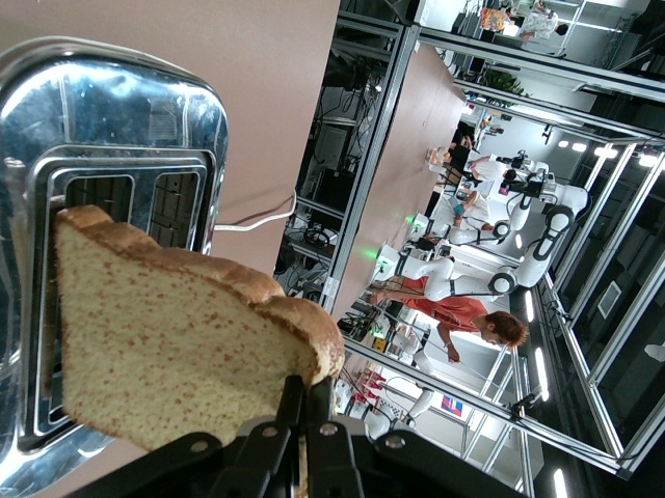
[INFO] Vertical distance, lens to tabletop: 13.2 inches.
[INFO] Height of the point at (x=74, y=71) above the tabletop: 7.1 inches.
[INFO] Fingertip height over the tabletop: 12.0 inches.
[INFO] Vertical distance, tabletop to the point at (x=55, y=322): 7.1 inches.
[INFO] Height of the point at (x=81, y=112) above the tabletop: 7.1 inches.
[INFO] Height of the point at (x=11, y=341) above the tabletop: 7.1 inches.
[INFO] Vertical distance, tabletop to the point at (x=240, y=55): 0.0 inches.
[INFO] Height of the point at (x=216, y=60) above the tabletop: 0.0 inches.
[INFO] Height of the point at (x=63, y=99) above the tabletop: 7.1 inches.
